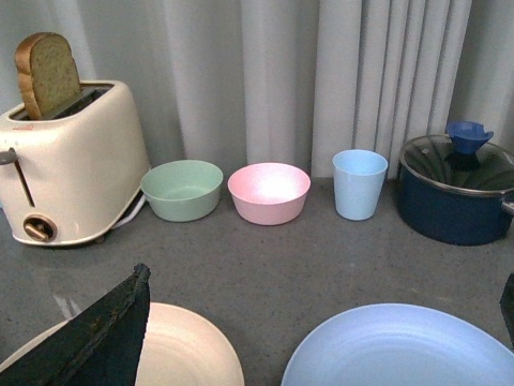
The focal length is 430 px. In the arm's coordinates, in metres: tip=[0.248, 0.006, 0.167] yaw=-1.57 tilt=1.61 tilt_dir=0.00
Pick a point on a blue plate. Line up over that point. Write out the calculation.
Blue plate: at (404, 383)
Going straight down, the gripper lands: below the picture
Error right in the picture ≈ 0.089 m
Error up in the picture ≈ 0.179 m
Picture right, in the arm's axes = (cos(yaw), sin(yaw)) = (cos(-1.57), sin(-1.57)) = (0.001, -1.000)
Picture up, in the arm's axes = (-sin(yaw), cos(yaw)) = (1.000, 0.001)
Move = error right × picture right + error up × picture up = 0.089 × (0.001, -1.000) + 0.179 × (1.000, 0.001) = (0.179, -0.089) m
New position = tip + move = (0.248, 0.006) + (0.179, -0.089) = (0.427, -0.083) m
Distance to move = √(0.179² + (-0.089)²) = 0.200 m
Lined up to begin with (within 0.02 m)? 0.200 ≥ 0.02, so no
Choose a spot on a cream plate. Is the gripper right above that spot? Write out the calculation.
Cream plate: at (180, 379)
Going straight down, the gripper lands: below the picture
Error right in the picture ≈ -0.110 m
Error up in the picture ≈ 0.177 m
Picture right, in the arm's axes = (cos(yaw), sin(yaw)) = (cos(-1.57), sin(-1.57)) = (0.001, -1.000)
Picture up, in the arm's axes = (-sin(yaw), cos(yaw)) = (1.000, 0.001)
Move = error right × picture right + error up × picture up = -0.110 × (0.001, -1.000) + 0.177 × (1.000, 0.001) = (0.177, 0.110) m
New position = tip + move = (0.248, 0.006) + (0.177, 0.110) = (0.425, 0.116) m
Distance to move = √(0.177² + 0.110²) = 0.208 m
Lined up (within 0.02 m)? 0.208 ≥ 0.02, so no
